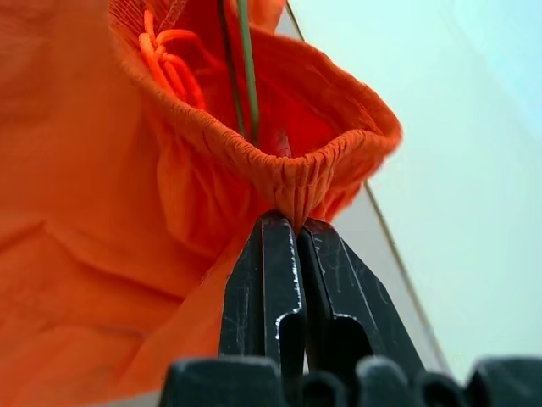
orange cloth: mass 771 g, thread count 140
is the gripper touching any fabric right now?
Yes, the jaw tips are pinching the edge of the cloth.
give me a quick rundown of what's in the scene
Black gripper jaws are holding the gathered elastic edge of an orange garment or cloth. A bright orange cord is bunched up inside the opening, and thin green and dark strands run down into it. The fabric spreads over the left side, with a pale, smooth surface on the right.
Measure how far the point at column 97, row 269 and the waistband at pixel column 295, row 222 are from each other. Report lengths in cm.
13.3 cm
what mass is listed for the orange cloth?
The orange cloth's mass is listed as 771 g.
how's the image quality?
Bright, a bit soft, gripper base blurry
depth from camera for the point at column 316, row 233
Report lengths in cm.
7.7 cm
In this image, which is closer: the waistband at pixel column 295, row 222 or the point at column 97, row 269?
The waistband at pixel column 295, row 222
